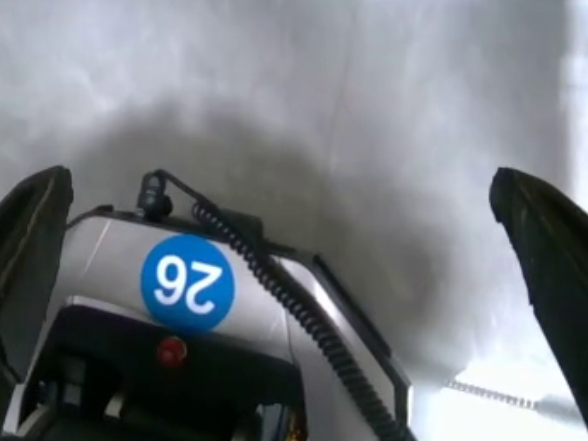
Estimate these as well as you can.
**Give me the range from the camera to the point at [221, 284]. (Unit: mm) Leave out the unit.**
531

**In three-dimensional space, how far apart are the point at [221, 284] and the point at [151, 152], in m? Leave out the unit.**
0.339

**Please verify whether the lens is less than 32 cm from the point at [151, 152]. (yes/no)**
no

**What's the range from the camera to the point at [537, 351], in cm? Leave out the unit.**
74.5

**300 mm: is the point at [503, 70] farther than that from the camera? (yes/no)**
yes

